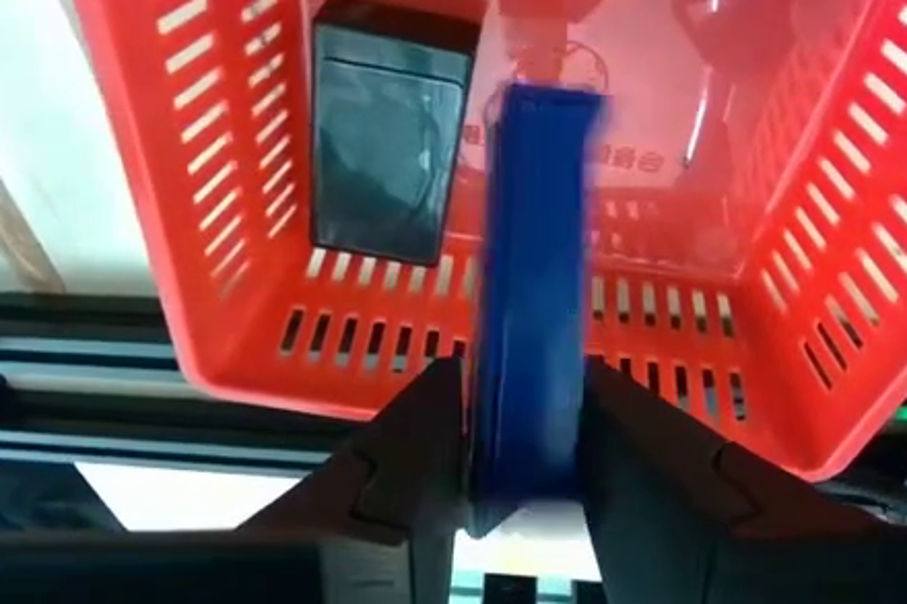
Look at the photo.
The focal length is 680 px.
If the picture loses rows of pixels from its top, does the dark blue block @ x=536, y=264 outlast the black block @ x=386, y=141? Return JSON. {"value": "yes"}
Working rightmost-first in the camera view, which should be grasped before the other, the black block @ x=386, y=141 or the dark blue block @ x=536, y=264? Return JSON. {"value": "the dark blue block"}
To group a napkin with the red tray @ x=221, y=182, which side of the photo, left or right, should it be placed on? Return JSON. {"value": "left"}
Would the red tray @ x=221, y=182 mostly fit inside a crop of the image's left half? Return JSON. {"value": "yes"}
